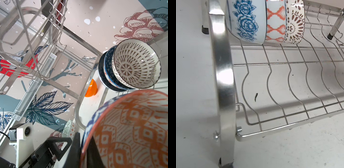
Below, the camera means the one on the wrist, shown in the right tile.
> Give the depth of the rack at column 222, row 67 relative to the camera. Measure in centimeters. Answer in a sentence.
Relative to the camera, the rack at column 222, row 67 sits at a depth of 12.6 cm.
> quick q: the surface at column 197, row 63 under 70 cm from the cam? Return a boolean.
True
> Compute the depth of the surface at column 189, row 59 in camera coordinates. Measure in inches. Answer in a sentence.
From the viewpoint of this photo, the surface at column 189, row 59 is 12.0 in away.
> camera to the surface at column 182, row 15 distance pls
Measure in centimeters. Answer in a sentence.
From where the picture was taken, the surface at column 182, row 15 is about 36.1 cm away.
